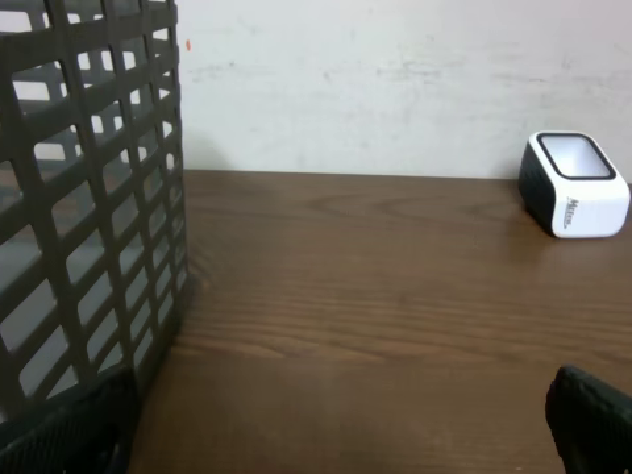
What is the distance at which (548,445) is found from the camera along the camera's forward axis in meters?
0.254

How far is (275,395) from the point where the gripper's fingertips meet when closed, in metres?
0.208

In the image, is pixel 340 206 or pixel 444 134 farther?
pixel 444 134

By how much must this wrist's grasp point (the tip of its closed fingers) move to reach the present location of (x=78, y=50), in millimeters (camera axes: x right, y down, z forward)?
(-92, -102, 67)

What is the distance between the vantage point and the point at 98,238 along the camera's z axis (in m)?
0.201

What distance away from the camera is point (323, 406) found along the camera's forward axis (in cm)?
28.0

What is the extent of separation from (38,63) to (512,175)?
57.4 centimetres

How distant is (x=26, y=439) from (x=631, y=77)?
0.661 m

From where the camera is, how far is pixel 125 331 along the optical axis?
0.232 metres

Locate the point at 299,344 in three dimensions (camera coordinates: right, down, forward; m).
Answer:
(-0.012, 0.082, 0.327)

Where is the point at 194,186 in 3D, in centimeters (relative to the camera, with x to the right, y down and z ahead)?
(-15.5, -6.5, 55.7)

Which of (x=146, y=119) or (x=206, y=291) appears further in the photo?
(x=206, y=291)

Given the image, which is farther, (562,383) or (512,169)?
(512,169)

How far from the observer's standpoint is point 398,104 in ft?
1.778

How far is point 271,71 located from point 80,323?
42.1cm

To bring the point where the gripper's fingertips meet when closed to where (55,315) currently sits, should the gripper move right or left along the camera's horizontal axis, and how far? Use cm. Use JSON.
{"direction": "left", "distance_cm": 10.3}

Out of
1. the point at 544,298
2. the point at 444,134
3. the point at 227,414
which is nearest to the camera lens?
the point at 227,414

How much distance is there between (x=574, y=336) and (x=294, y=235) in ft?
0.911

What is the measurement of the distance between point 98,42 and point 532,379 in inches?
12.83

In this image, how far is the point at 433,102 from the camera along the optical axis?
0.538 metres

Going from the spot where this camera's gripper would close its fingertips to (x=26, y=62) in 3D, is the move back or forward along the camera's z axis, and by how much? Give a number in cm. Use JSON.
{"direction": "forward", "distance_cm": 4.2}

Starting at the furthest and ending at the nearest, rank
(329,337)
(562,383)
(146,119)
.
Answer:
(329,337)
(146,119)
(562,383)

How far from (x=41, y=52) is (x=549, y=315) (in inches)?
14.95

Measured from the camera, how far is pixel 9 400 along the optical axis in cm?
14.5

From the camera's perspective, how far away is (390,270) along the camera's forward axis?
40.8 centimetres

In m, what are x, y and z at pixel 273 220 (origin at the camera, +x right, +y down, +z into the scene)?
(-0.047, -0.018, 0.487)

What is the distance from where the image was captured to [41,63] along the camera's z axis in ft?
0.469
